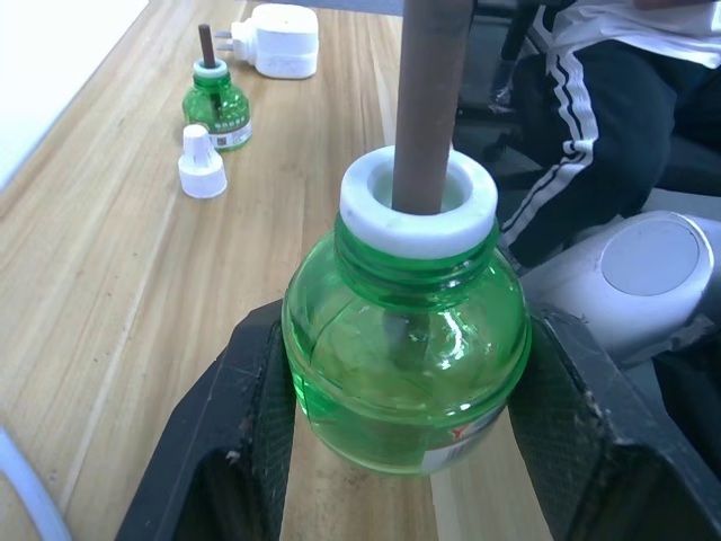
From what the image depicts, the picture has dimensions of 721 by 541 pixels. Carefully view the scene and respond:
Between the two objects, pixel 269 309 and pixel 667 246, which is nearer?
pixel 269 309

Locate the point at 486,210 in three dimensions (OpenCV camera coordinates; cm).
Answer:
(1.8, -0.8, 6.2)

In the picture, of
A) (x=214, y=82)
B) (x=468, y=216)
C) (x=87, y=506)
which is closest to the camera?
(x=468, y=216)

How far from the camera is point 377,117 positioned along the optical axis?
32.6cm

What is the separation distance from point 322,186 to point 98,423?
0.545ft

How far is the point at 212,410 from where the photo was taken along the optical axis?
2.42 inches

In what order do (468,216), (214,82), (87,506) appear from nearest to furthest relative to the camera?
1. (468,216)
2. (87,506)
3. (214,82)

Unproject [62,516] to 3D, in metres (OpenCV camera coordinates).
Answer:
(-0.096, 0.080, 0.143)

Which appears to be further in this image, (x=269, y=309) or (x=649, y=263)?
(x=649, y=263)

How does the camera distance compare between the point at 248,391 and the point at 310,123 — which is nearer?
the point at 248,391

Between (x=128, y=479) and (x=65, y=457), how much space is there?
24 mm

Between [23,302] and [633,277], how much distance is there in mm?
323

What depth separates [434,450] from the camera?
7.5 cm

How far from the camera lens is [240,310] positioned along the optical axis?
0.202m

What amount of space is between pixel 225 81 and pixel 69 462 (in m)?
0.214

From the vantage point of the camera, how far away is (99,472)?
0.152 metres

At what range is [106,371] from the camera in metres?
0.176

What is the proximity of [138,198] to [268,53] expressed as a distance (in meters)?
0.171

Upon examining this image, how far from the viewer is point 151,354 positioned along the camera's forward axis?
183mm

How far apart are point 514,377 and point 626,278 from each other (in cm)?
24.1

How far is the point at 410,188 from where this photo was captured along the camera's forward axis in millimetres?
64

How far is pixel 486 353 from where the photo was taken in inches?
2.77

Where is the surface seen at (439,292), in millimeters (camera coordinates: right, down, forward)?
(12, 3, 65)
